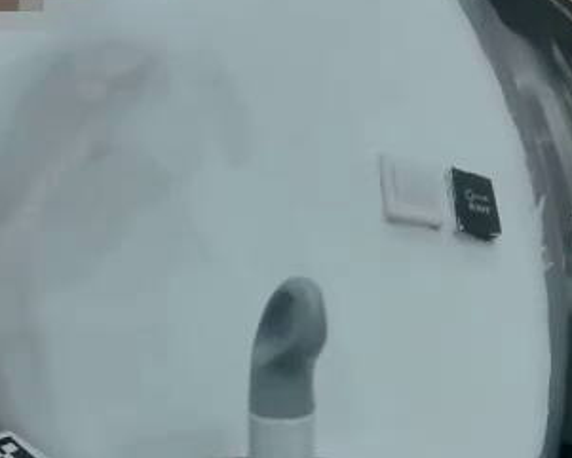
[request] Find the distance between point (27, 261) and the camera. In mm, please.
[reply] Roughly 242 millimeters.
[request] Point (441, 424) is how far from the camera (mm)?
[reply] The depth is 248 millimeters.
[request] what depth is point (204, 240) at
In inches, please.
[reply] Looks like 11.1 inches.
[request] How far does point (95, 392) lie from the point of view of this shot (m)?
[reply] 0.208 meters from the camera.
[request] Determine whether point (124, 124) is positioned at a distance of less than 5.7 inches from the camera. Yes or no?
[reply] No.
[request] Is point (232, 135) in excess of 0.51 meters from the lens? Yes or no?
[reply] No.
